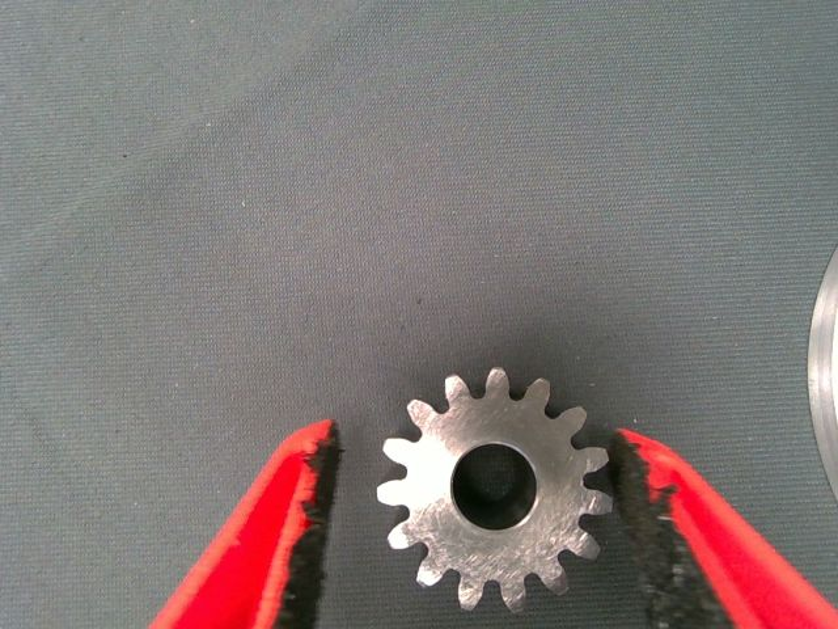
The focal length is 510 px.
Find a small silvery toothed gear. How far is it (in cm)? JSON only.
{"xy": [504, 536], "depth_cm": 9.0}
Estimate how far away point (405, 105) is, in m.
0.128
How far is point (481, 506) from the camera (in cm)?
9.6
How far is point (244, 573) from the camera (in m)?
0.061
